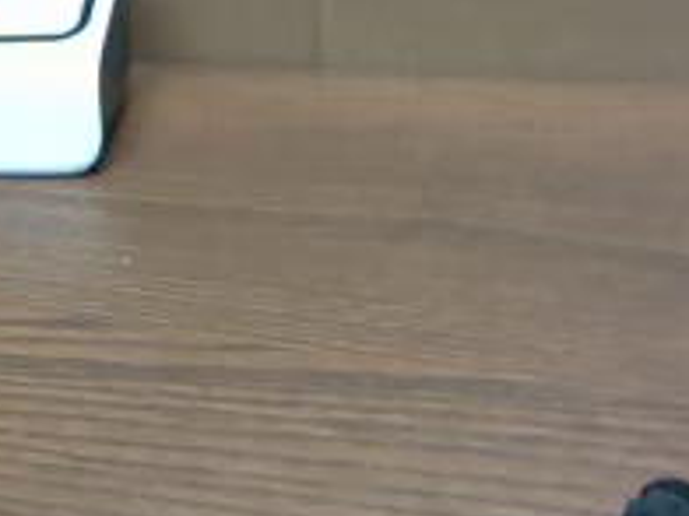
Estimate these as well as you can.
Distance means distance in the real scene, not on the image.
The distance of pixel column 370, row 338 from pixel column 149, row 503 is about 11cm.
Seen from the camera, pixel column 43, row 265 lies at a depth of 48cm.
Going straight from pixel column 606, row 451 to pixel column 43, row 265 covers 23cm.
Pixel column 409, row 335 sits 44cm from the camera.
